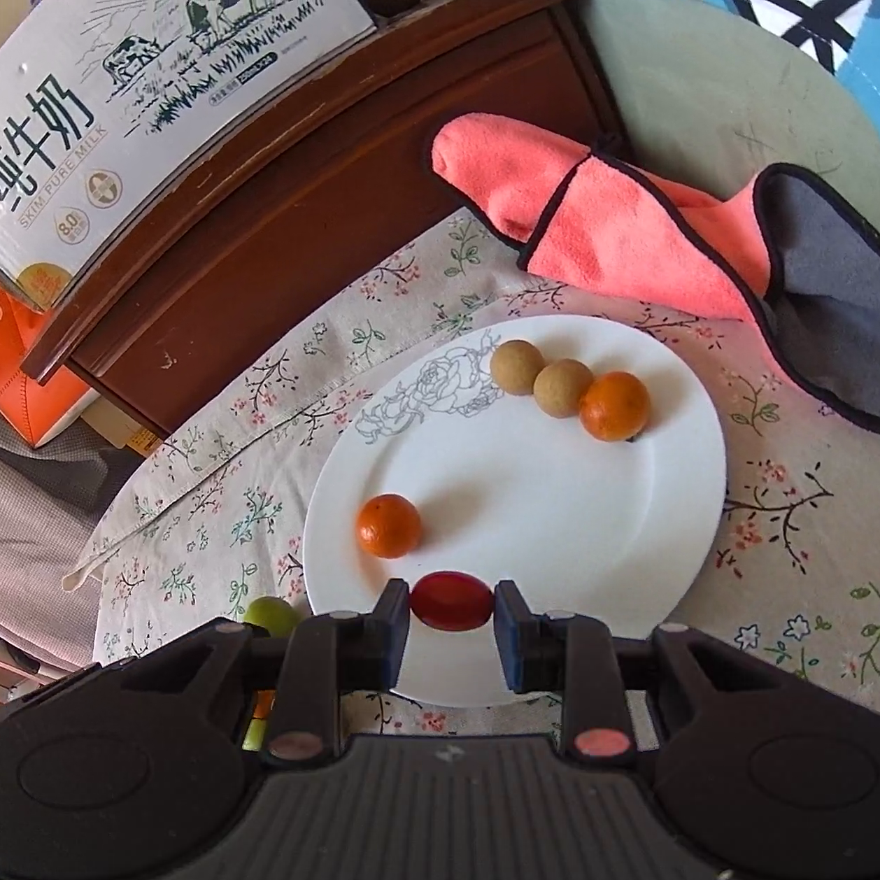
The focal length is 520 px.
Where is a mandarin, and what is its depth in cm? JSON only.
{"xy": [616, 401], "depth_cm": 20.1}
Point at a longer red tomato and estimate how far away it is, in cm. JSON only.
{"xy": [449, 600], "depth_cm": 13.2}
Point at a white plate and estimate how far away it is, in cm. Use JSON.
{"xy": [604, 531], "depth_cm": 20.0}
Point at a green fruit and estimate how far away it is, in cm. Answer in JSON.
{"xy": [271, 613], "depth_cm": 23.8}
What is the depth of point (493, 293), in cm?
32.4
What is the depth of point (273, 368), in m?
0.346
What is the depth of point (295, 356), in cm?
34.2
